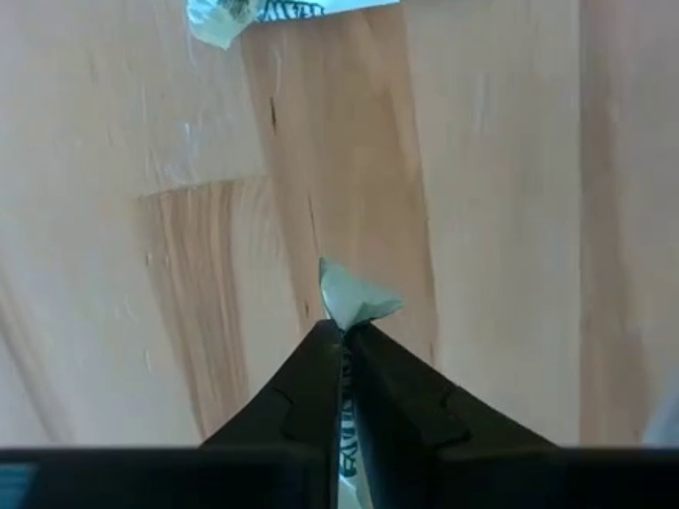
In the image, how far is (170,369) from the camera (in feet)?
0.541

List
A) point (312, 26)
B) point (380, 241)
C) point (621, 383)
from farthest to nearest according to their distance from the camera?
point (621, 383) > point (380, 241) > point (312, 26)

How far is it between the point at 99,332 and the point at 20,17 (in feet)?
0.313

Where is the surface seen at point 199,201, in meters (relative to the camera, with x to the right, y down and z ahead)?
(-0.042, -0.016, 0.146)

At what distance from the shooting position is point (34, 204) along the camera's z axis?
14.4 centimetres

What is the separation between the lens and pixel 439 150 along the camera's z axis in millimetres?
143

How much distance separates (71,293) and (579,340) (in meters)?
0.164

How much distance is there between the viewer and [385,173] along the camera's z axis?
145 millimetres

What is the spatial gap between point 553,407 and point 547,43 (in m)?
0.116

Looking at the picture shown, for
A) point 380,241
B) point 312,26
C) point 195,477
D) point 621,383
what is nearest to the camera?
point 195,477

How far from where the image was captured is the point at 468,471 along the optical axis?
0.163 ft

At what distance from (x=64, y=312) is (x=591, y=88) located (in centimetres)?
17.1

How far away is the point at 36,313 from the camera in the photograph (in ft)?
0.513

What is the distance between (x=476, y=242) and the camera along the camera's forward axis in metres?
0.153

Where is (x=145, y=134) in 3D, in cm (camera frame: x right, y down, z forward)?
(-5.5, -3.4, 13.8)

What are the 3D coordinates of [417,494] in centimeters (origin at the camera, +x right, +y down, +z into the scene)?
(1.0, 3.0, 6.4)

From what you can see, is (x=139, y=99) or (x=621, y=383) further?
(x=621, y=383)

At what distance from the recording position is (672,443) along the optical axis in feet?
0.559

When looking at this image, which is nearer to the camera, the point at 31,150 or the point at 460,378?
the point at 31,150

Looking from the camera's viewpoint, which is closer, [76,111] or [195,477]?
[195,477]

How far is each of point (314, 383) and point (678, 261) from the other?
0.443ft

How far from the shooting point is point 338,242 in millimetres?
152

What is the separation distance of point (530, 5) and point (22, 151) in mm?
145
